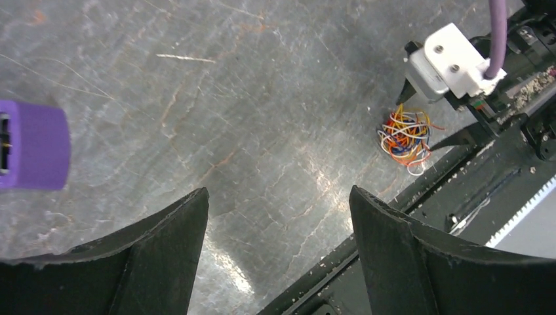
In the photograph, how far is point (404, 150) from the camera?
38.2 cm

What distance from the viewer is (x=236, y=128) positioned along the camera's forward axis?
360mm

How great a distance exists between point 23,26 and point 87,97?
0.102m

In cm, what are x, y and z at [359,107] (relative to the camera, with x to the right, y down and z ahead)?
(10.9, -7.0, 39.7)

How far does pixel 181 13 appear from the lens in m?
0.354

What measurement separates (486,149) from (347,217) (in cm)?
25.4

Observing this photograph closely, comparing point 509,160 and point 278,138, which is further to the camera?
point 509,160

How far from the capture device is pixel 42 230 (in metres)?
0.311

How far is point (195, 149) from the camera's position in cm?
34.9

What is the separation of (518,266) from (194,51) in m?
0.376

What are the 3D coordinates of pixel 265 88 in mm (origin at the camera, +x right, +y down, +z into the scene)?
(-22, -91, 371)

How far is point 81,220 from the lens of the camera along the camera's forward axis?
0.319 m

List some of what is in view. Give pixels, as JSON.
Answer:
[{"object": "cables", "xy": [405, 134]}]

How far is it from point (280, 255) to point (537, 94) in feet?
1.632

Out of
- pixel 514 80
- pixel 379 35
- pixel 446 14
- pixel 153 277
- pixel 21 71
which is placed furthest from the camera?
pixel 446 14

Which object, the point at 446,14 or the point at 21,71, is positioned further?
the point at 446,14

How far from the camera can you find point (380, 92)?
405 mm

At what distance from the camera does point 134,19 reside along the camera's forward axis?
34.2cm
